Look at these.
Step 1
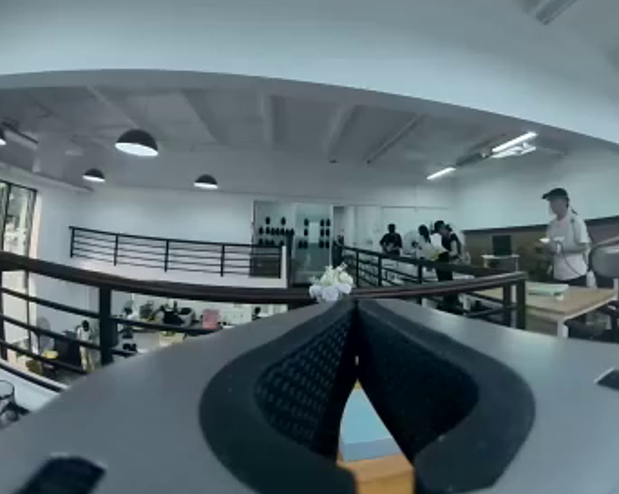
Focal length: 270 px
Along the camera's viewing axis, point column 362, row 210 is 7.17 meters out.
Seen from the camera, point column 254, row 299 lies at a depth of 1.44 meters.
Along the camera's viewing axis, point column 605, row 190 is 3.11 meters out.
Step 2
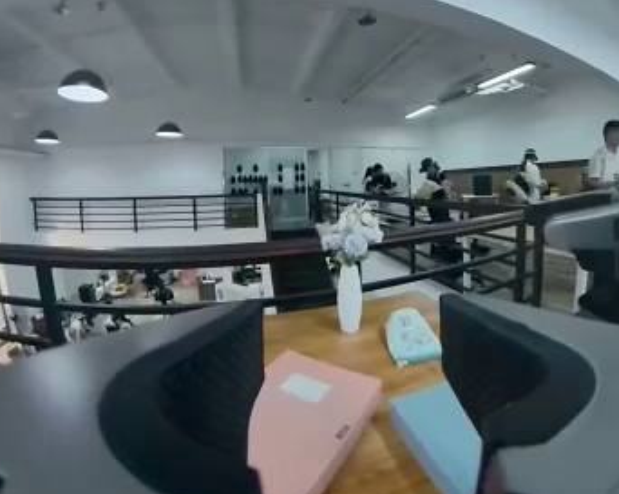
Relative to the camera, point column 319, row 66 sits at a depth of 4.41 meters.
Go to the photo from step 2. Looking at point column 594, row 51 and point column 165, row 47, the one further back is point column 165, row 47.
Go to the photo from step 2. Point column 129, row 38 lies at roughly 3.10 meters from the camera.
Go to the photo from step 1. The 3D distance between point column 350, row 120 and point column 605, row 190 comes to 4.99 meters.
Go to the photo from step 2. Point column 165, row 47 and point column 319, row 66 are 2.81 meters apart.
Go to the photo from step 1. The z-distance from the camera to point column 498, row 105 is 1.49 meters.
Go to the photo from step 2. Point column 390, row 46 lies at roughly 3.52 meters from the camera.
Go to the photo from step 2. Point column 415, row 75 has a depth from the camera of 4.48 meters.
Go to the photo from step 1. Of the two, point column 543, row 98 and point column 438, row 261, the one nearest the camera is point column 543, row 98.
